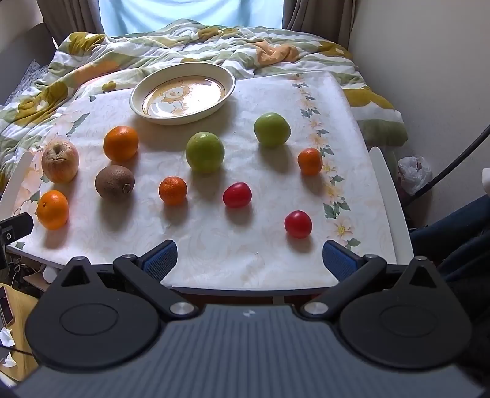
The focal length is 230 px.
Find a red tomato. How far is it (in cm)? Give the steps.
Position in the image: (298, 226)
Edges: (288, 214), (308, 234)
Span in pixels = sqrt((308 - 288)^2 + (234 - 214)^2) = 28 px
Real span ≈ 3.2 cm
Depth = focal length * real span / span in pixels = 230 * 3.2 / 28 = 26.3 cm
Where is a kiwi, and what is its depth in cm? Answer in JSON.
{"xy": [114, 181], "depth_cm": 25.1}
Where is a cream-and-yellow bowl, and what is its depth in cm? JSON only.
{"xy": [184, 93], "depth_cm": 40.1}
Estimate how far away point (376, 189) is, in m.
0.29
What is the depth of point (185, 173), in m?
0.30
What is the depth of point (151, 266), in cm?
9.7
